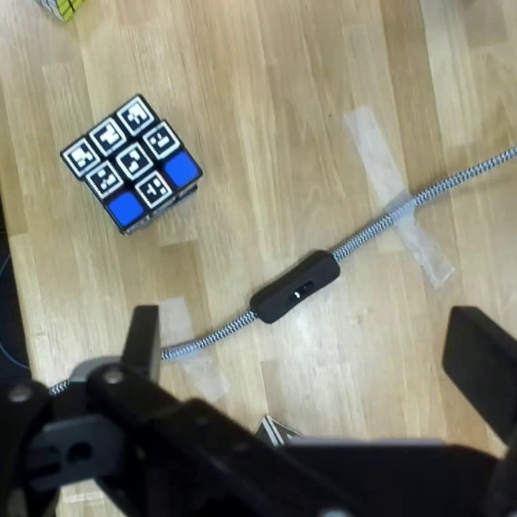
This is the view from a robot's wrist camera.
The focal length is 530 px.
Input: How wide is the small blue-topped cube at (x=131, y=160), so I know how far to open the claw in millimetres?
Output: ~54 mm
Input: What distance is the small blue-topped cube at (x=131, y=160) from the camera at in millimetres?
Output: ~281 mm
